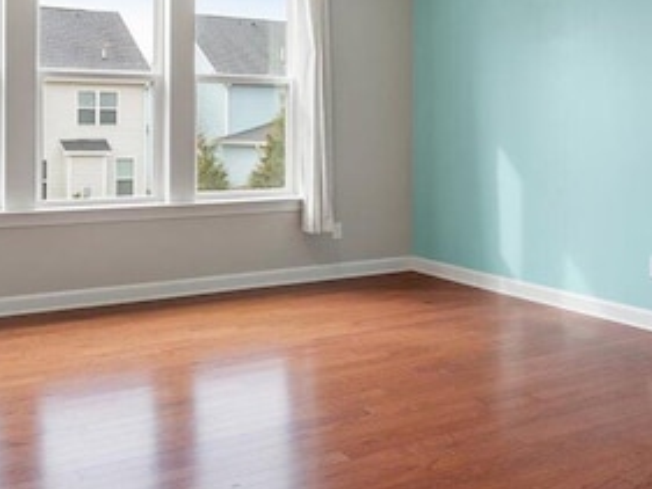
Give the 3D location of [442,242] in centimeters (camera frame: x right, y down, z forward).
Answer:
(87, -4, 596)

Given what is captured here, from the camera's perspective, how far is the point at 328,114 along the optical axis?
5.54 meters

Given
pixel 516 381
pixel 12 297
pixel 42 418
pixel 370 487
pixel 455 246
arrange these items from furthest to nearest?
pixel 455 246 > pixel 12 297 > pixel 516 381 > pixel 42 418 > pixel 370 487

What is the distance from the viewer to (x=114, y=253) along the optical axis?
496cm

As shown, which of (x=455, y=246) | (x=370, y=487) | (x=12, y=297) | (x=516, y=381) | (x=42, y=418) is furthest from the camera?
(x=455, y=246)

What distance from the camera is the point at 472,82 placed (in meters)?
5.52

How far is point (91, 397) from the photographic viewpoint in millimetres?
3231

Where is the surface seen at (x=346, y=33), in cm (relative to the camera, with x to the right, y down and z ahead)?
(16, -159, 570)

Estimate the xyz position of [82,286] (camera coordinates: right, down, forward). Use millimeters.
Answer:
(-1535, 252, 4865)

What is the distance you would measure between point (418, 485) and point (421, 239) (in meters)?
3.77

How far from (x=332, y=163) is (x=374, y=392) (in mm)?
2616

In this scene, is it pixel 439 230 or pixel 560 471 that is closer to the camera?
pixel 560 471

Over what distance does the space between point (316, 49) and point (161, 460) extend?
3.51 m

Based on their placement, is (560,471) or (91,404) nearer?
(560,471)

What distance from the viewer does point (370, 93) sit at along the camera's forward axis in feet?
19.3

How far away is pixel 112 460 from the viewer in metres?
2.65

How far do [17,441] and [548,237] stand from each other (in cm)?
348

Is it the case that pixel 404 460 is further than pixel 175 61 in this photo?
No

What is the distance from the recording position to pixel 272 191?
18.5 feet

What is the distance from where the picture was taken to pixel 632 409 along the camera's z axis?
3249 millimetres

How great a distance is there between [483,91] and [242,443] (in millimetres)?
3471

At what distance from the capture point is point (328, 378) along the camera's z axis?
353 cm

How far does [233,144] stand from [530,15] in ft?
7.23
